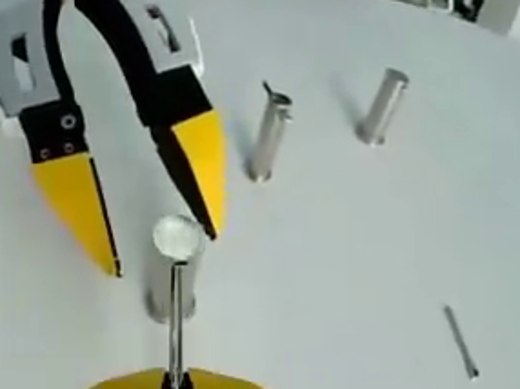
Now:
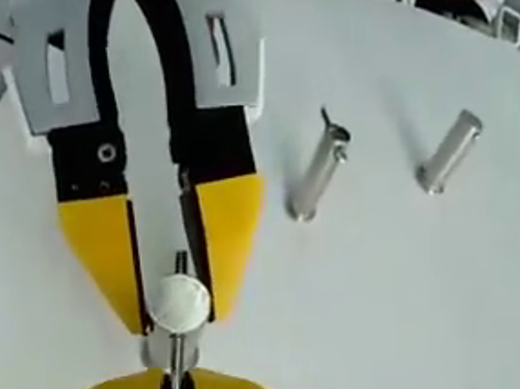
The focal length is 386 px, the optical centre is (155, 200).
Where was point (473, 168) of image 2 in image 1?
[409, 120]
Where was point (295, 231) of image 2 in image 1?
[255, 189]
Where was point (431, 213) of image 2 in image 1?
[377, 162]
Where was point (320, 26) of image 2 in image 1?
[253, 17]
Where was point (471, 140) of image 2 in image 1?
[400, 93]
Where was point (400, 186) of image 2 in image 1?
[343, 143]
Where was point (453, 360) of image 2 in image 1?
[420, 278]
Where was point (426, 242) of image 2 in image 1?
[374, 185]
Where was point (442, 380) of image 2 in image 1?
[414, 296]
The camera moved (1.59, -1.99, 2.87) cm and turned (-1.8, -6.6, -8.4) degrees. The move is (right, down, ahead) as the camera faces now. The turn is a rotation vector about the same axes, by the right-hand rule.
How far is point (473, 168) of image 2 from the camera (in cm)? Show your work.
Same point in image 1: (409, 120)
Lens distortion: too large to triangulate
Estimated depth ≈ 24.5 cm
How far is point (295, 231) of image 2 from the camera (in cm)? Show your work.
Same point in image 1: (255, 189)
Lens distortion: too large to triangulate
Estimated depth ≈ 20.6 cm
